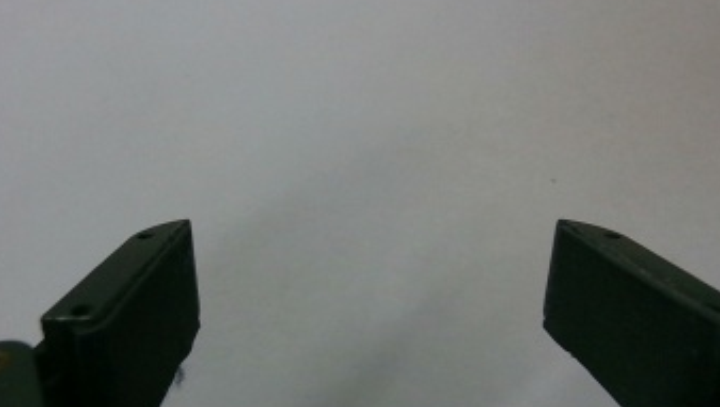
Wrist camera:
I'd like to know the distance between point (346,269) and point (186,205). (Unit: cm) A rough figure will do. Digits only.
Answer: 8
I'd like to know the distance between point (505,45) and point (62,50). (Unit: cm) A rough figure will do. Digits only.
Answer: 25
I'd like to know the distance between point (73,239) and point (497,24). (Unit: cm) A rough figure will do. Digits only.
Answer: 23
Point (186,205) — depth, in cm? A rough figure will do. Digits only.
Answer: 20
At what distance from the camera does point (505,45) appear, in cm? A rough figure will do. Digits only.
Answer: 23
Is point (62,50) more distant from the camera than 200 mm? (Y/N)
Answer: Y
